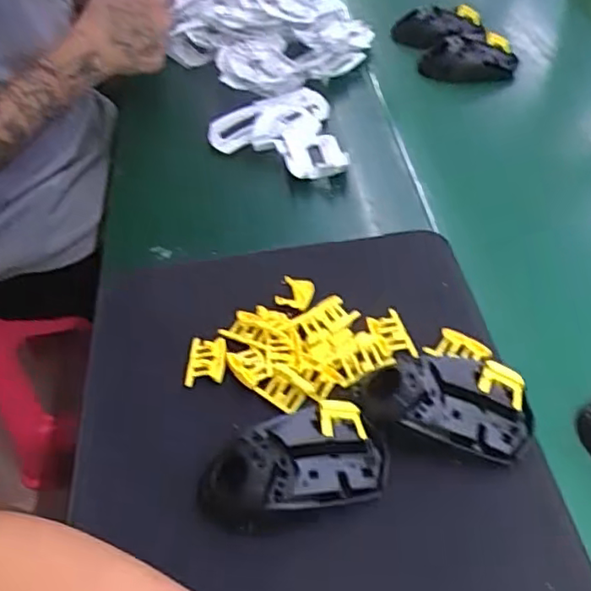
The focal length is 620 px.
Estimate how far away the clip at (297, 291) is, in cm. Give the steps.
Edges: (275, 296), (310, 305)
Physical span ≈ 3.0 cm
Span in the image = √((310 - 275)² + (305 - 296)²) = 36 px
Depth = focal length · physical span / span in the image = 620 · 3.0 / 36 = 51.7 cm
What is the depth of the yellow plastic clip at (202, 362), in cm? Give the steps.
Edges: (193, 339), (193, 386)
Physical span ≈ 3.5 cm
Span in the image = 386 - 339 = 47 px
Depth = focal length · physical span / span in the image = 620 · 3.5 / 47 = 46.2 cm
